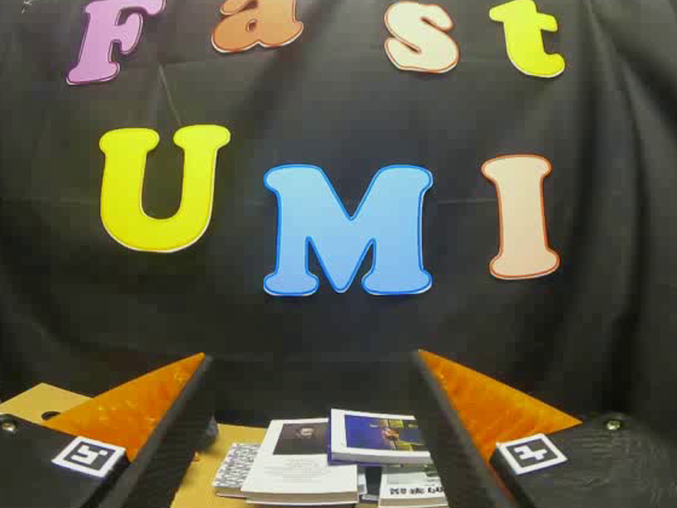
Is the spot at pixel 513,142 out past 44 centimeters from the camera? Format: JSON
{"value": true}
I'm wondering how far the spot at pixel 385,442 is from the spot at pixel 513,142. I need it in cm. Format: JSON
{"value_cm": 74.2}
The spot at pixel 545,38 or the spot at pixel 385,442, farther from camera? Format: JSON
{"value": "spot at pixel 545,38"}
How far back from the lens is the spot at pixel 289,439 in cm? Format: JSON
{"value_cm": 63.8}
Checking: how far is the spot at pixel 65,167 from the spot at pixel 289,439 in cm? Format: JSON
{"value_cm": 90.9}
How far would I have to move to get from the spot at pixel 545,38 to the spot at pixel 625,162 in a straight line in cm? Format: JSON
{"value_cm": 41.8}
